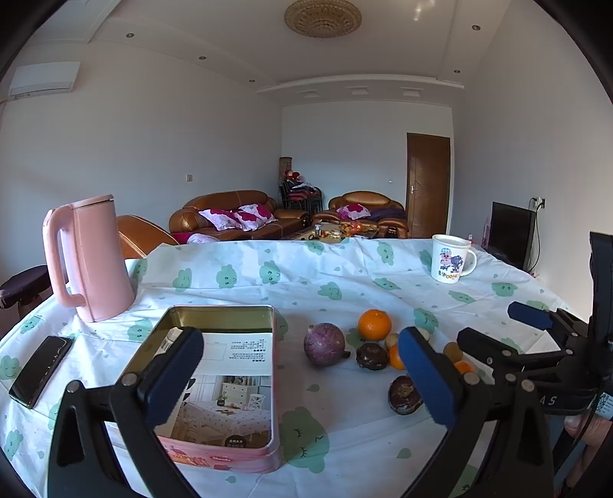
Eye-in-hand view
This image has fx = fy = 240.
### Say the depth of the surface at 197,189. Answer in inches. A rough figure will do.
111 in.

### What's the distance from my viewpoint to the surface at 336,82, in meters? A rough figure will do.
3.03 m.

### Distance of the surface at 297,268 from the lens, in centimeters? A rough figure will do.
51 cm.

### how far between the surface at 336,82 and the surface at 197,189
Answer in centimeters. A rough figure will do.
286 cm.

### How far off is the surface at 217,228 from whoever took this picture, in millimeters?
2417 mm.

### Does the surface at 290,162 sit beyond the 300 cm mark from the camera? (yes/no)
Yes.

